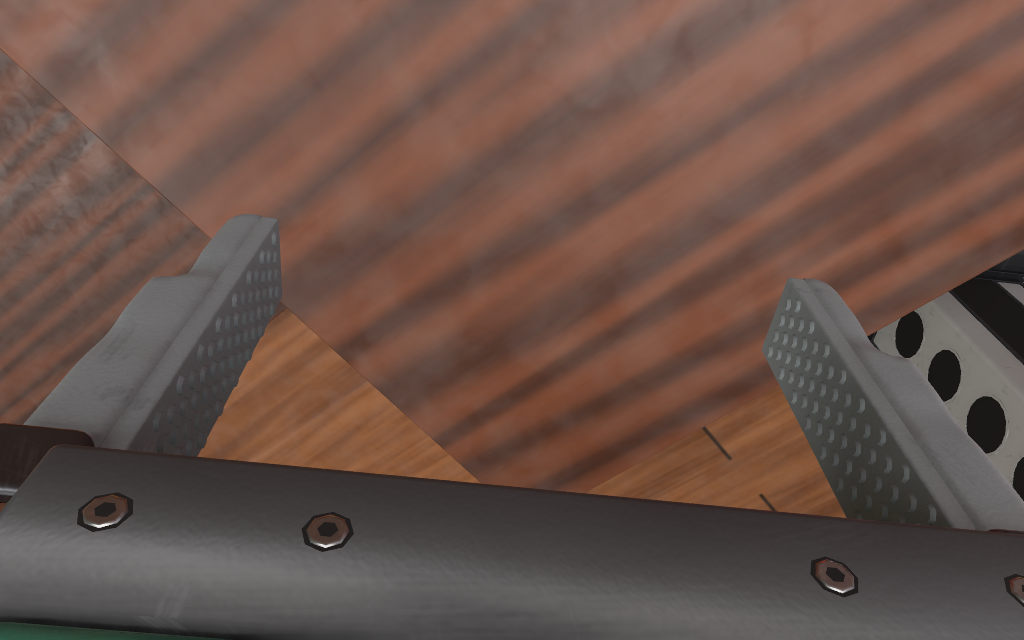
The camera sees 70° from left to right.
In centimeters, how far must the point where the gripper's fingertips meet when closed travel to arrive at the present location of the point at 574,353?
37.4

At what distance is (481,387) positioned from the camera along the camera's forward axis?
1.808ft

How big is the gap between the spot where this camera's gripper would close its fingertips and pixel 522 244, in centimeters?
32.7

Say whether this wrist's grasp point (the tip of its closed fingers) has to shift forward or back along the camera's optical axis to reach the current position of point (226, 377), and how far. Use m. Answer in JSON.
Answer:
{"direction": "back", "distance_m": 0.034}

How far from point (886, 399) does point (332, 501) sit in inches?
3.84

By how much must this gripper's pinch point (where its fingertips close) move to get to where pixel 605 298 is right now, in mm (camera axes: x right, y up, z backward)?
(60, 7, -346)

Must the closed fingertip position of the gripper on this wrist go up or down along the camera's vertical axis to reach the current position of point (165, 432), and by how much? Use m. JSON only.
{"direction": "down", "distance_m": 0.024}

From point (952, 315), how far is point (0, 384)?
65.08 inches

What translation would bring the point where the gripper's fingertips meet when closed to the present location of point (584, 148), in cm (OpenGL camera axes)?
(4.0, 9.8, -29.0)

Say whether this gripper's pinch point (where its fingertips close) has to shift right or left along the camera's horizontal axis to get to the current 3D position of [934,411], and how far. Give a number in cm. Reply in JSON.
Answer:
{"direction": "right", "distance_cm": 6.7}

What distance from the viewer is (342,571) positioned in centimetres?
6.7

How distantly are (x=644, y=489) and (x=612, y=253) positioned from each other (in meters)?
1.26

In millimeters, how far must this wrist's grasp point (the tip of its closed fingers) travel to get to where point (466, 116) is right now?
304

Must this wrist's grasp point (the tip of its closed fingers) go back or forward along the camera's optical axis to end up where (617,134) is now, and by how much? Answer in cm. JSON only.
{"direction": "forward", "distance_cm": 28.5}

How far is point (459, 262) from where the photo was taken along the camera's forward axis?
1.627ft

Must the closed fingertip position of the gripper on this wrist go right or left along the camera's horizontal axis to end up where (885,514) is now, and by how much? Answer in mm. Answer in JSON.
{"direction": "right", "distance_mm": 55}

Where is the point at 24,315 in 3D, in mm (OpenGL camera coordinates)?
(-903, 8, -1363)

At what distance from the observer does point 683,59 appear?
0.43m

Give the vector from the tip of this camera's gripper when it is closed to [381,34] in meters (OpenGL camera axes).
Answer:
(-0.079, 0.155, -0.255)

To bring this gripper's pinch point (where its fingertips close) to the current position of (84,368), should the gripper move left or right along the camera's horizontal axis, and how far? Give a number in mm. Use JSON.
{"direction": "left", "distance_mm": 66}
